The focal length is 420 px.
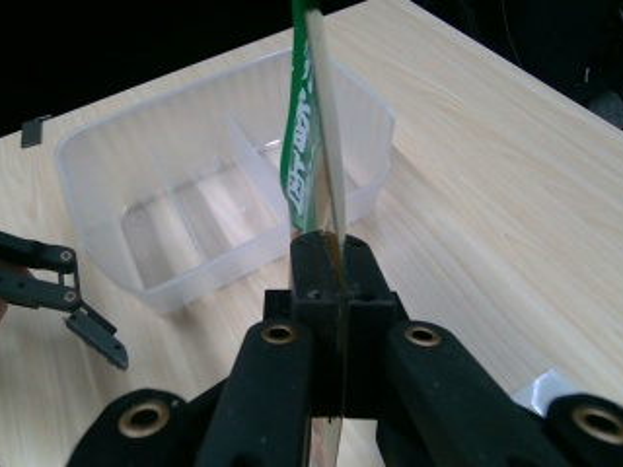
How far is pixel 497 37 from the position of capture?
1.38m

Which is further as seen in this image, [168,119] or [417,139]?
[417,139]

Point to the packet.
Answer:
[312,146]

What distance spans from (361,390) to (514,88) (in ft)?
1.59

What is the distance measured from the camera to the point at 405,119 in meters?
0.45

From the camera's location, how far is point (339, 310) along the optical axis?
0.253ft

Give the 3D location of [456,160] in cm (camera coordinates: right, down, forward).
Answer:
(13.8, -7.0, 41.3)

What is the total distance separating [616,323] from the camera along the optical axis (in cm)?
31.3

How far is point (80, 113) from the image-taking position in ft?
1.58

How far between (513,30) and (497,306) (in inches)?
51.52

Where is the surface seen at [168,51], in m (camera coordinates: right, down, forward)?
(-0.304, -0.387, 0.877)

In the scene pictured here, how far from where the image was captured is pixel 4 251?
20.7 centimetres

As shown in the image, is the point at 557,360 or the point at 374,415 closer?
the point at 374,415

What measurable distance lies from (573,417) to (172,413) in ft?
0.17

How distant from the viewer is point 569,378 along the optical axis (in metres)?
0.29

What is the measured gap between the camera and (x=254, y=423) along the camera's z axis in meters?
0.05

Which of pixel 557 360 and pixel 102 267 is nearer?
pixel 102 267

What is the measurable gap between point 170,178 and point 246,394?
0.37 metres
